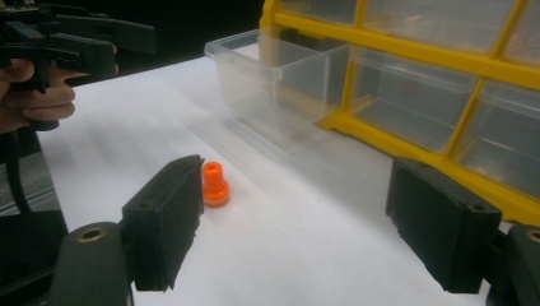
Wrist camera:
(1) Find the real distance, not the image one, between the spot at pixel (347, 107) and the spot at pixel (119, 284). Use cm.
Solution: 31.5 cm
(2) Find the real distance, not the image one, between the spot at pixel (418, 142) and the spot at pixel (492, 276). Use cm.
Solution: 24.1 cm
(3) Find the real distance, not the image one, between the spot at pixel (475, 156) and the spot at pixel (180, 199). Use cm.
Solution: 26.2 cm
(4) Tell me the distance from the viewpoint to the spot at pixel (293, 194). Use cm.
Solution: 26.2 cm
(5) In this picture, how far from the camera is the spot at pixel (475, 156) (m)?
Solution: 0.240 m
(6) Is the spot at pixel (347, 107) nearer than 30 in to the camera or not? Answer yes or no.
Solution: Yes
